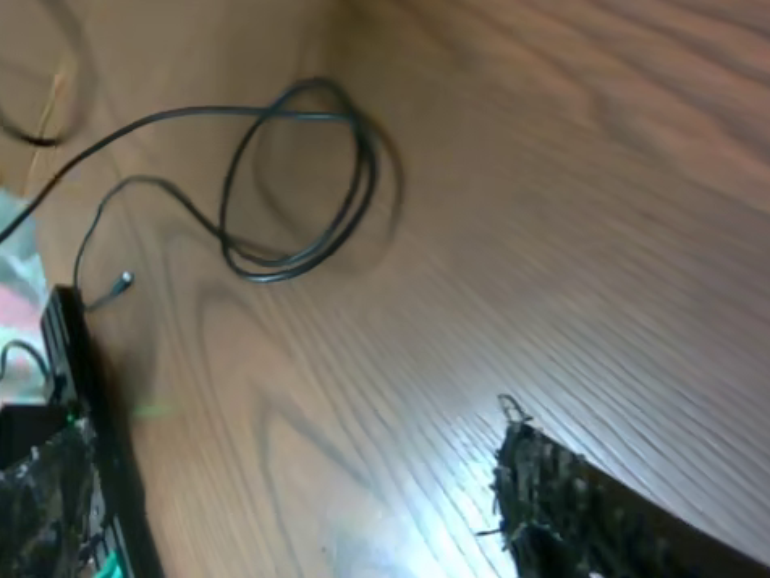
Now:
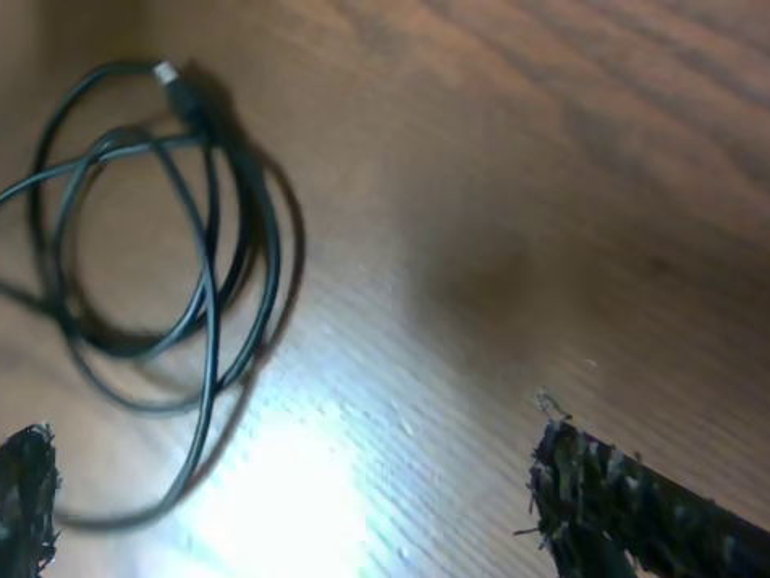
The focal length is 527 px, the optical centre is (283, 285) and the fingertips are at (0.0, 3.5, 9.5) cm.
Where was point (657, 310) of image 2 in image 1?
[641, 254]
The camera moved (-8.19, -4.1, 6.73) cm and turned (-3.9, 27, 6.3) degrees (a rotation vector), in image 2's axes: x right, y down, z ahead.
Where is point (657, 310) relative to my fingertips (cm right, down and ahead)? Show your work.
Same point in image 1: (641, 254)
Lens distortion: small
With the camera's turn undone = (641, 254) rotated by (3.9, -27, -6.3) degrees = (345, 205)
Parallax in x = 345 - 657 = -312 px
Pixels from centre = 345 - 283 = 62 px
Depth = (focal length * move right - pixels from centre * move ahead) / parallax = (527 * (-8.19) - 62 * 6.73) / (-312) = (-4316.13 - 417.26) / (-312) = -4733.39 / (-312) = 15.2 cm
Right of the camera = (x - centre x) * depth / focal length = (657 - 283) * 15.2 / 527 = 10.8 cm
Down from the camera = (y - centre y) * depth / focal length = (310 - 285) * 15.2 / 527 = 0.7 cm
From the fingertips = (right, down, depth) - fingertips = (10.8, 0.7, 15.2) - (0.0, 3.5, 9.5) = (10.8, -2.8, 5.7) cm
Is that point where the fingertips would close? no
